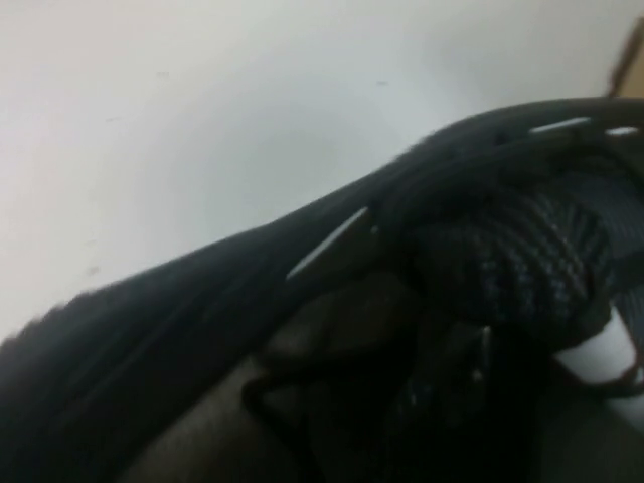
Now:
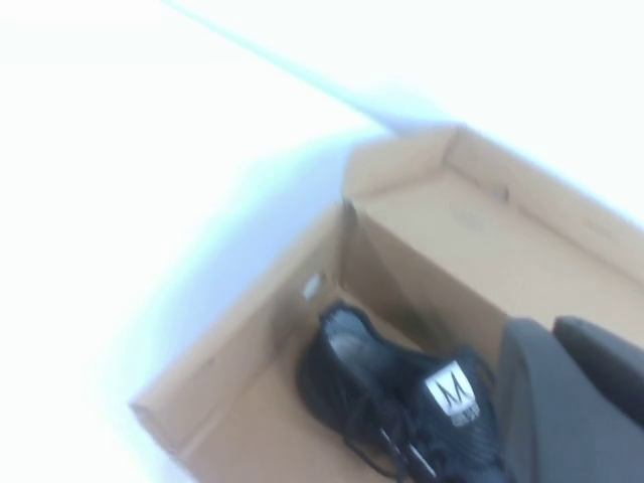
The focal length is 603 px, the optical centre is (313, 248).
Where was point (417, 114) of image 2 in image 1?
out of view
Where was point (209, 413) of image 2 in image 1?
out of view
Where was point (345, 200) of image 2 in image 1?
out of view
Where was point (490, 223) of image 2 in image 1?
out of view
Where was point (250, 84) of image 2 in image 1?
out of view
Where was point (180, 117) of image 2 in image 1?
out of view
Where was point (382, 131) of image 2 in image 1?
out of view
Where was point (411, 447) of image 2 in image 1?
out of view
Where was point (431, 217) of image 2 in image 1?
out of view
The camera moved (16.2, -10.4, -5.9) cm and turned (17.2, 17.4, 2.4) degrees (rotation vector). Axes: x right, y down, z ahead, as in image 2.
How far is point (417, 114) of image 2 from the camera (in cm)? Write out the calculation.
Same point in image 1: out of view, so can't triangulate
Estimated depth ≈ 62.0 cm
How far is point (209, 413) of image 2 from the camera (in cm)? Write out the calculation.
Same point in image 1: out of view, so can't triangulate
Estimated depth ≈ 46.4 cm
